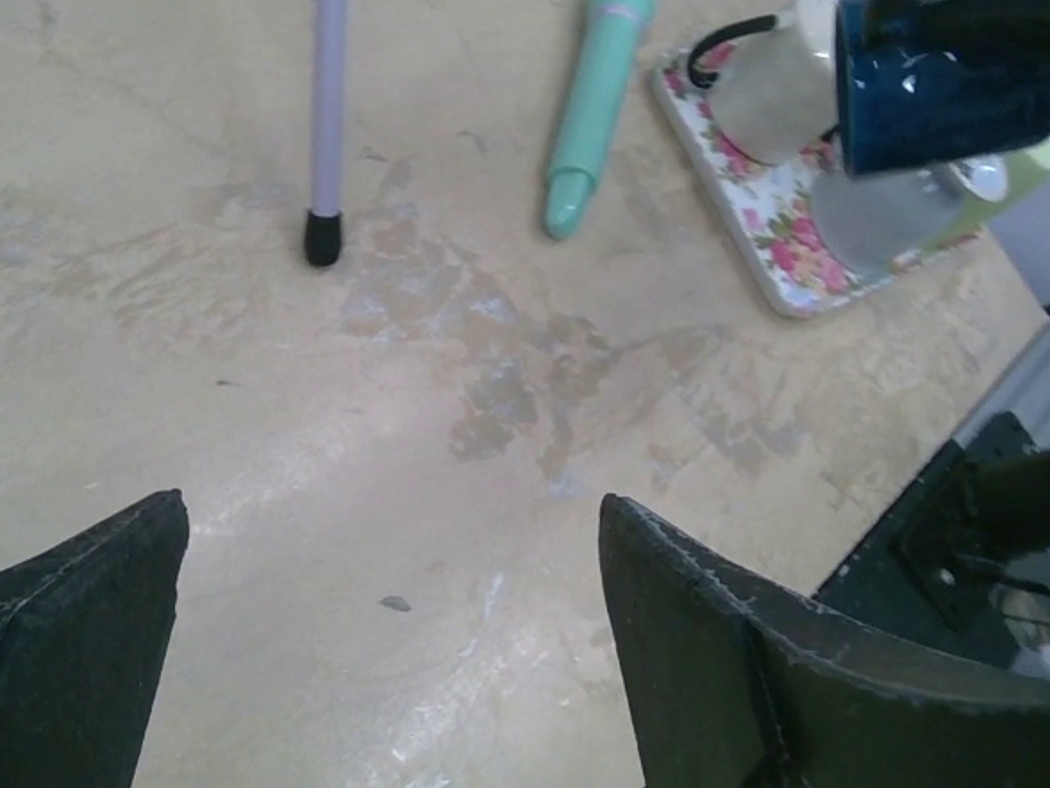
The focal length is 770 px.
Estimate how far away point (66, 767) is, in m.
0.098
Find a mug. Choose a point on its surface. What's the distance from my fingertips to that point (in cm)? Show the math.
Where the fingertips would meet: pixel (391, 508), depth: about 14.8 cm
Mug: pixel (770, 90), depth: about 51.9 cm
Forward = object depth - fingertip depth = 51.9 - 14.8 = 37.1 cm
Right of the fingertips: about 23.7 cm
Down from the fingertips: about -22.3 cm
Straight-line distance = sqrt(forward^2 + right^2 + down^2) = sqrt(37.1^2 + 23.7^2 + (-22.3)^2) = 49.3 cm
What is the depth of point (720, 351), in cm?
48.7
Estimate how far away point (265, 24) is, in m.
0.421
